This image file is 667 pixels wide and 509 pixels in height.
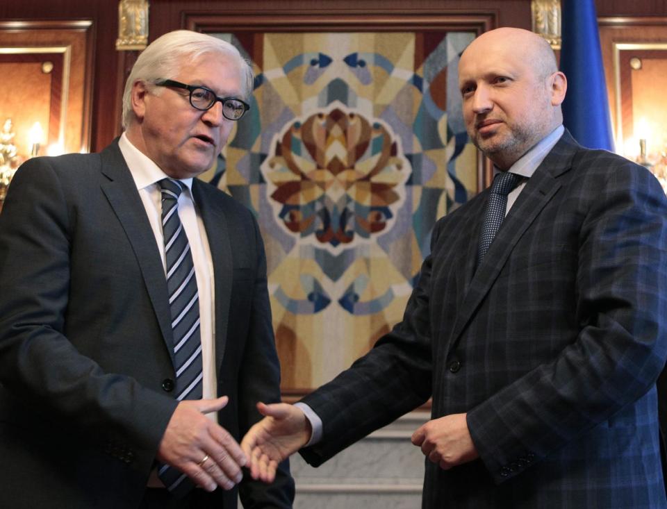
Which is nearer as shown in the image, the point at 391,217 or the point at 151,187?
the point at 151,187

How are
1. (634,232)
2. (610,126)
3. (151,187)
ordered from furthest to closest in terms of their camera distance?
(610,126)
(151,187)
(634,232)

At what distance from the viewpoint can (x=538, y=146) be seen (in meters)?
2.02

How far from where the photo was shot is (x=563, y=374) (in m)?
1.57

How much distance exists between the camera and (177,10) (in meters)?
3.87

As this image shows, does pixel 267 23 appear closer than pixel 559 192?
No

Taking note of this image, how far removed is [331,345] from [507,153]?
1790 mm

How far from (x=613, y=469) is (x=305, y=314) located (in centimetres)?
216

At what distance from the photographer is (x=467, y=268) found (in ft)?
6.23

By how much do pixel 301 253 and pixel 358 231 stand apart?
275 millimetres

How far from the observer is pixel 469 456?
5.37 ft

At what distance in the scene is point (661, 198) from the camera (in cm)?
172

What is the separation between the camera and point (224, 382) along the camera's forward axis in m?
1.94

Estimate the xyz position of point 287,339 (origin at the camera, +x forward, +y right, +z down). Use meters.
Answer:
(3.64, -0.20, 0.38)

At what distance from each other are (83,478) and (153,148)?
818 mm

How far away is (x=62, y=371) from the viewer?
165cm

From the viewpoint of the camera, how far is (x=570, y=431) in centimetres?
156

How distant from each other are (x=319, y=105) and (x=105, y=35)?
42.6 inches

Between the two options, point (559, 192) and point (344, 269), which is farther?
point (344, 269)

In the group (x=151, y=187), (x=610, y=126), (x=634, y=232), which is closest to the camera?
(x=634, y=232)

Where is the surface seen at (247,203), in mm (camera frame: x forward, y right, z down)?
(3705, -389, -230)

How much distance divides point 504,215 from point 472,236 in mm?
95

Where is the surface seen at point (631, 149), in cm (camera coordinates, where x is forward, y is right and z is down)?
(366, 134, -47)
